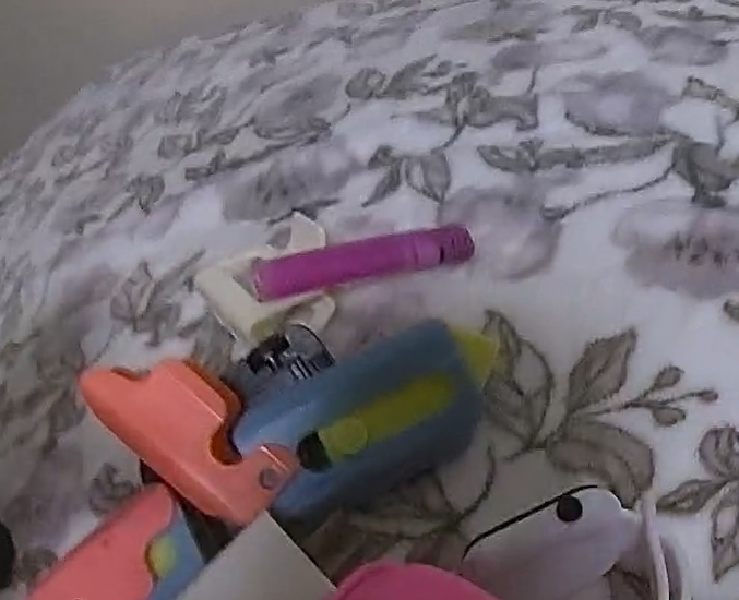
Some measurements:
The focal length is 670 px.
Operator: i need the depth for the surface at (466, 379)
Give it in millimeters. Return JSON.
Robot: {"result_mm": 185}
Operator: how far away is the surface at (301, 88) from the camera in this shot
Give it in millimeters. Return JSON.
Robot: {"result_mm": 451}
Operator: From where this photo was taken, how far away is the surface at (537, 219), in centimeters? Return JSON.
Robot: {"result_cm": 25.9}
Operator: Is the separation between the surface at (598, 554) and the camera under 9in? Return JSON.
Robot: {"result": true}
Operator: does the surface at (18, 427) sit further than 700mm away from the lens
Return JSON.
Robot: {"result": false}
